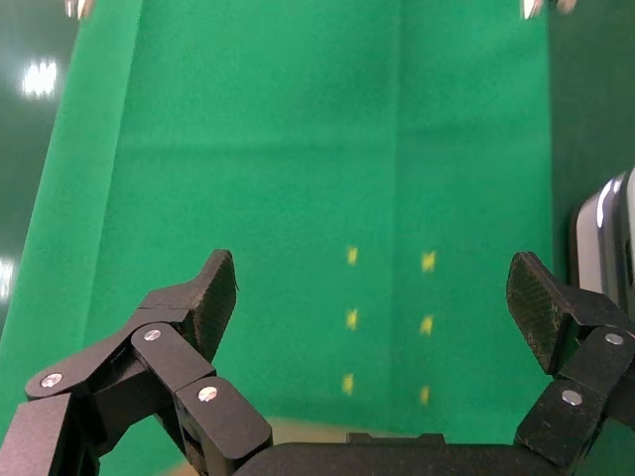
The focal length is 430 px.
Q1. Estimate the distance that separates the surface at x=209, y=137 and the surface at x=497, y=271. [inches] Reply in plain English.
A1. Straight-line distance, the surface at x=209, y=137 to the surface at x=497, y=271: 13.7 in.

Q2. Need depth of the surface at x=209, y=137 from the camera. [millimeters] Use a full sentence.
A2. The surface at x=209, y=137 sits 501 mm from the camera.

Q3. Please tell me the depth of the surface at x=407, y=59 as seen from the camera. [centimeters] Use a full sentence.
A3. The camera is separated from the surface at x=407, y=59 by 49.8 cm.

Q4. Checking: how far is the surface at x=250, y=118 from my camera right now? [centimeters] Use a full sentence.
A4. Relative to the camera, the surface at x=250, y=118 sits at a depth of 50.1 cm.

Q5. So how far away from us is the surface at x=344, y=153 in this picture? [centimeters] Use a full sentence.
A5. Looking through the camera, the surface at x=344, y=153 is about 48.0 cm away.

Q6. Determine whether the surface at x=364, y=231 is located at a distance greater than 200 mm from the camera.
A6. yes

